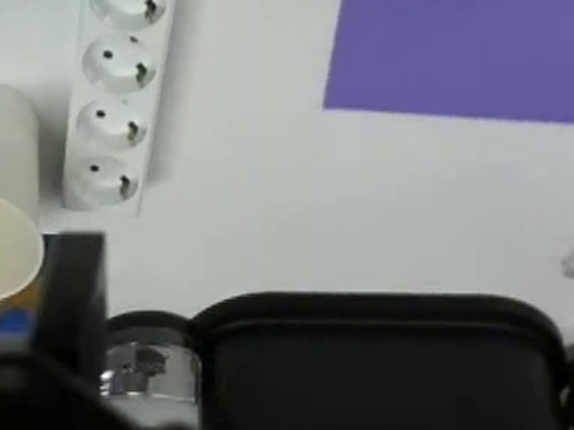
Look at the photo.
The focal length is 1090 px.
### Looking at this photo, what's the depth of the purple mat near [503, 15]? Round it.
61 centimetres

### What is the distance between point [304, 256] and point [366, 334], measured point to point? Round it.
8 centimetres

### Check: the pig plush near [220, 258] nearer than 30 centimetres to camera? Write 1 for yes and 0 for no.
The camera can't see the pig plush from here.

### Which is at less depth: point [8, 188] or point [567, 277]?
point [8, 188]

